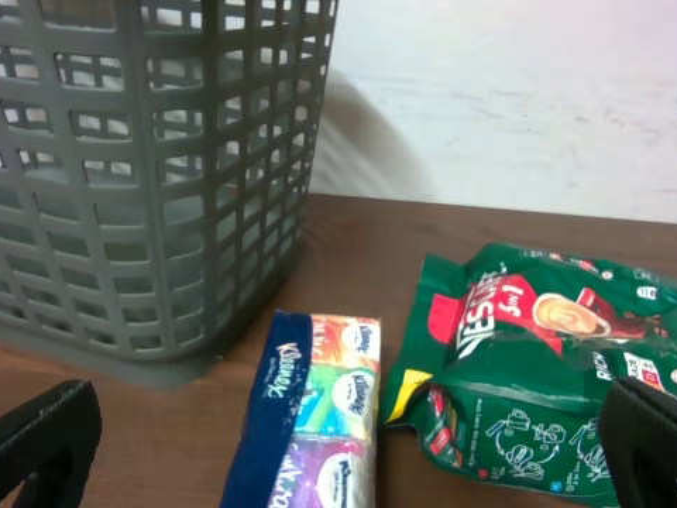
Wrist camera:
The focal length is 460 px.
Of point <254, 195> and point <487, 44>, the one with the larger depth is point <487, 44>.
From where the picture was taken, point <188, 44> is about 200 millimetres away.
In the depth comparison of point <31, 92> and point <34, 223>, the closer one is point <31, 92>.
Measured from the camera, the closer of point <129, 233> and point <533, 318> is point <129, 233>.
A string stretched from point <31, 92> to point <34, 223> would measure 73 millimetres.
